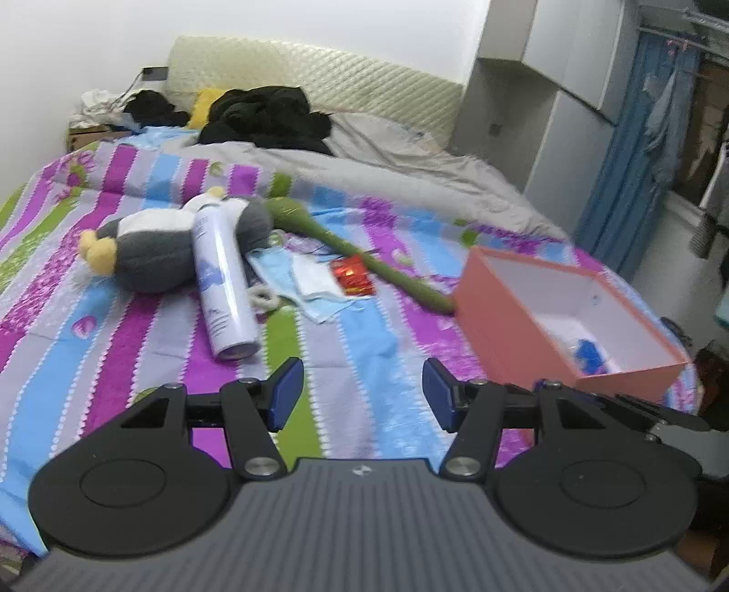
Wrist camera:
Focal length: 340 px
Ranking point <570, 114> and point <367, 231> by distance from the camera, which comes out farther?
Point <570, 114>.
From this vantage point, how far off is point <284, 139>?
41.3 inches.
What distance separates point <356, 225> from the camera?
30.9 inches.
